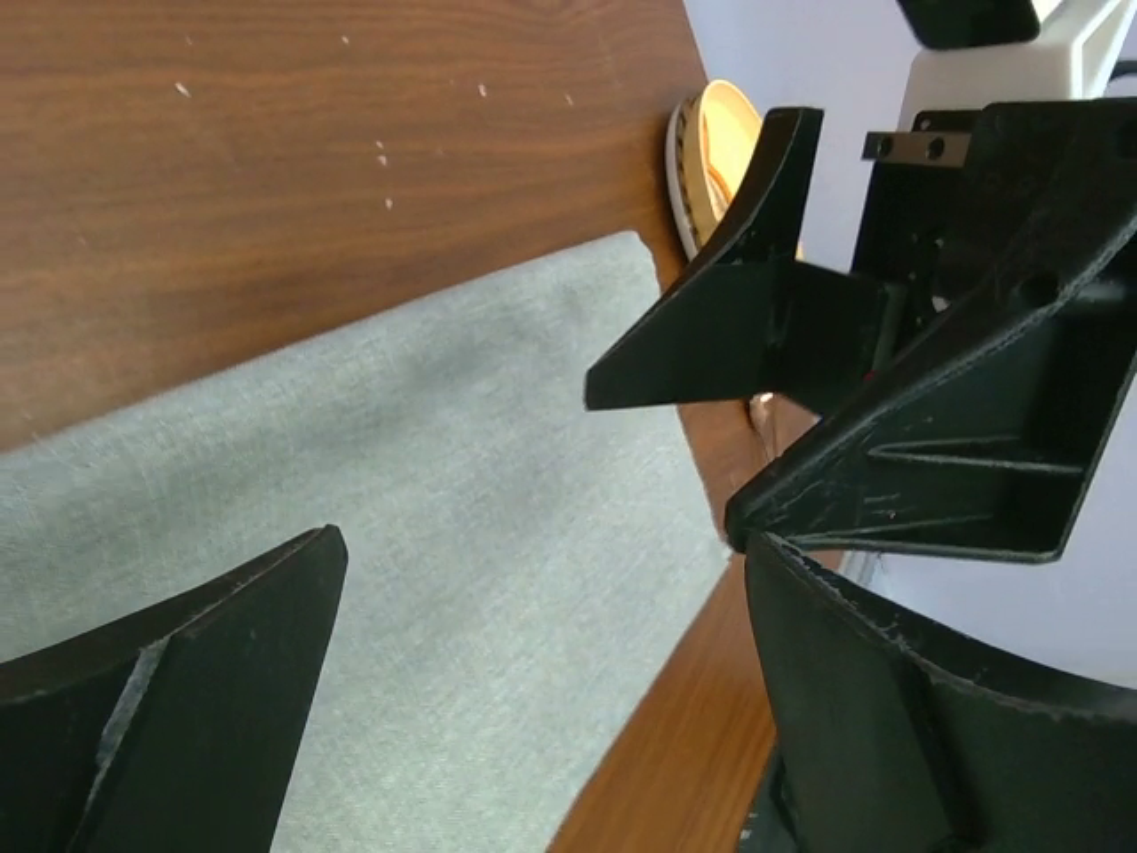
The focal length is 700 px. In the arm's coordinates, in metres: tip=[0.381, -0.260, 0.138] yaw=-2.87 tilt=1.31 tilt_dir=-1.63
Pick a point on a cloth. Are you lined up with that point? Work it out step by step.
Cloth: at (535, 550)
Going straight down, the gripper lands at: (252, 583)
Offset right in the image ≈ 0.137 m
Offset up in the image ≈ 0.026 m
Image right, in the arm's axes = (cos(yaw), sin(yaw)) = (cos(-2.87), sin(-2.87)) = (-0.963, -0.268)
Image up, in the arm's axes = (-sin(yaw), cos(yaw)) = (0.268, -0.963)
Move = offset right × image right + offset up × image up = 0.137 × (-0.963, -0.268) + 0.026 × (0.268, -0.963) = (-0.125, -0.062) m
Goal = tip + move = (0.381, -0.260) + (-0.125, -0.062) = (0.256, -0.322) m
Length of the move = √((-0.125)² + (-0.062)²) = 0.140 m
Lined up (within 0.02 m)? 0.140 ≥ 0.02, so no
